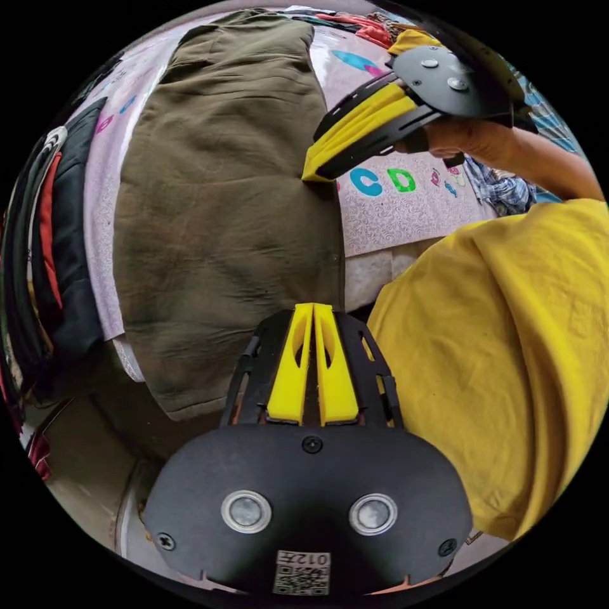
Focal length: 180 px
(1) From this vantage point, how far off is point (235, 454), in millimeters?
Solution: 42 mm
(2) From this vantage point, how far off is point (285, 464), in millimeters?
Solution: 41 mm
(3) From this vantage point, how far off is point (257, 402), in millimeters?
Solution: 64 mm
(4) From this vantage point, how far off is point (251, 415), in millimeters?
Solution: 60 mm
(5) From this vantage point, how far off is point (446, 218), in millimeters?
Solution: 256 mm
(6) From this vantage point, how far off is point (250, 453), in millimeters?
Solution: 43 mm
